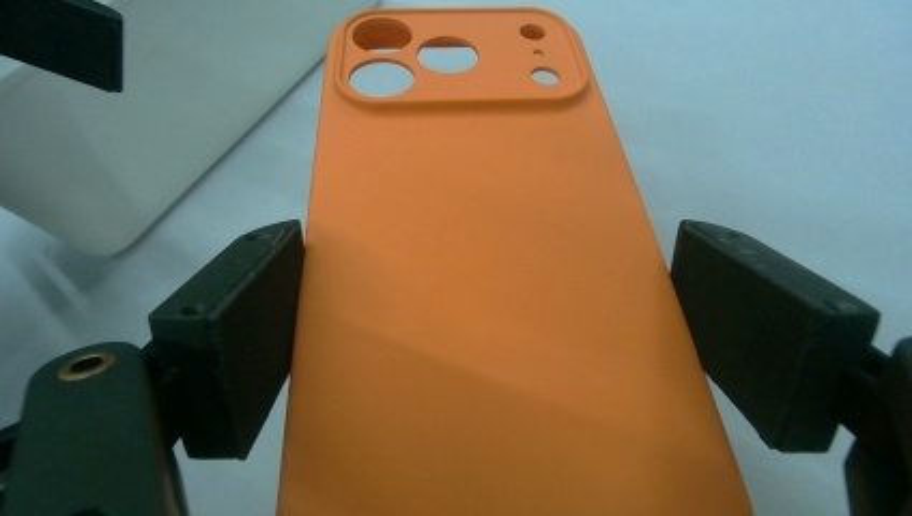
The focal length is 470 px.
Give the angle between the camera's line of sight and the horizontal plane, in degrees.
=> 50
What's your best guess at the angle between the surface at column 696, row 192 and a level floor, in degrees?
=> 0
